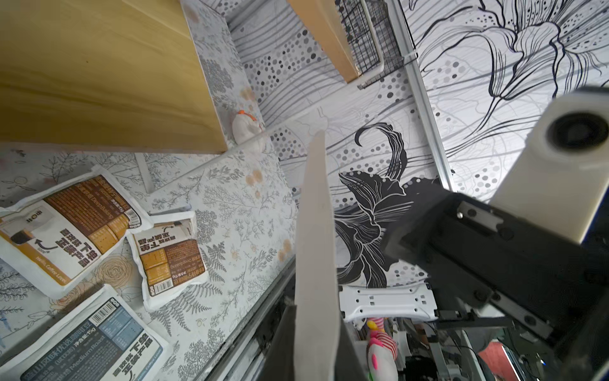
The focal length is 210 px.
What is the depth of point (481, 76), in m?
0.54
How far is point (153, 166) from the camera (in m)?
0.35
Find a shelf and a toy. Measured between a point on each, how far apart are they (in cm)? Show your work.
Shelf: at (99, 72), depth ≈ 16.8 cm
Toy: at (245, 127), depth ≈ 50.9 cm
Offset in the image plane ≈ 5.7 cm
Depth offset = 50.9 - 16.8 = 34.1 cm
Distance = sqrt(offset in the image plane^2 + depth offset^2) = sqrt(5.7^2 + 34.1^2) = 34.6 cm
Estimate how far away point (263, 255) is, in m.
0.52
